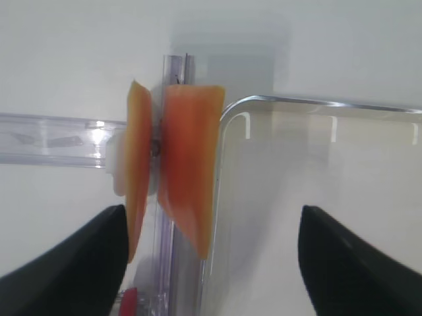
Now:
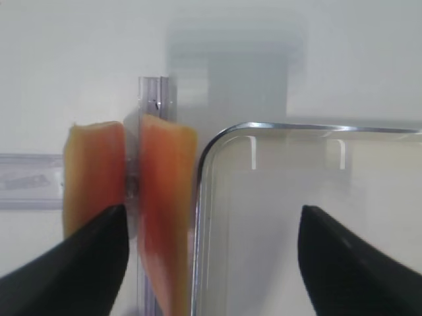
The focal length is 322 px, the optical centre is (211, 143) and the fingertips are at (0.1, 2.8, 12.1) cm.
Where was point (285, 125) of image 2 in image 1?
[285, 99]
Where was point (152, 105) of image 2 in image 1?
[174, 79]
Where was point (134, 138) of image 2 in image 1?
[157, 108]
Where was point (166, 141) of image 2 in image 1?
[197, 100]
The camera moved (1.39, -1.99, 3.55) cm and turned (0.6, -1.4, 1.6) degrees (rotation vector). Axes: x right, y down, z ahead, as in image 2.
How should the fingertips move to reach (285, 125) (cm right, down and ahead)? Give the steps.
Match in image 1: (285, 99)
Lens distortion: small
Corrected for the turn = (285, 99) rotated by (-0.6, 1.4, -1.6) degrees = (292, 100)
Disparity in y = 100 - 125 = -25 px
Pixels from centre = 100 - 143 = -43 px
Depth = (focal length * move down - pixels from centre * move ahead) / disparity = (322 * (-1.99) - (-43) * 3.55) / (-25) = (-640.78 - (-152.65)) / (-25) = -488.13 / (-25) = 19.5 cm
Right of the camera = (x - centre x) * depth / focal length = (285 - 211) * 19.5 / 322 = 4.5 cm
Down from the camera = (y - centre y) * depth / focal length = (125 - 143) * 19.5 / 322 = -1.1 cm
From the fingertips = (right, down, depth) - fingertips = (4.5, -1.1, 19.5) - (0.1, 2.8, 12.1) = (4.4, -3.9, 7.4) cm
Between the fingers? no
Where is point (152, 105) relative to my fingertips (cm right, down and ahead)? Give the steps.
Match in image 1: (174, 79)
Lens distortion: small
Corrected for the turn = (174, 79) rotated by (-0.6, 1.4, -1.6) degrees = (180, 84)
Disparity in x = 180 - 152 = 28 px
Pixels from centre = 180 - 211 = -31 px
Depth = (focal length * move right - pixels from centre * move ahead) / disparity = (322 * 1.39 - (-31) * 3.55) / 28 = (447.58 - (-110.05)) / 28 = 557.63 / 28 = 19.9 cm
Right of the camera = (x - centre x) * depth / focal length = (152 - 211) * 19.9 / 322 = -3.6 cm
Down from the camera = (y - centre y) * depth / focal length = (105 - 143) * 19.9 / 322 = -2.3 cm
From the fingertips = (right, down, depth) - fingertips = (-3.6, -2.3, 19.9) - (0.1, 2.8, 12.1) = (-3.7, -5.1, 7.8) cm
Between the fingers? no
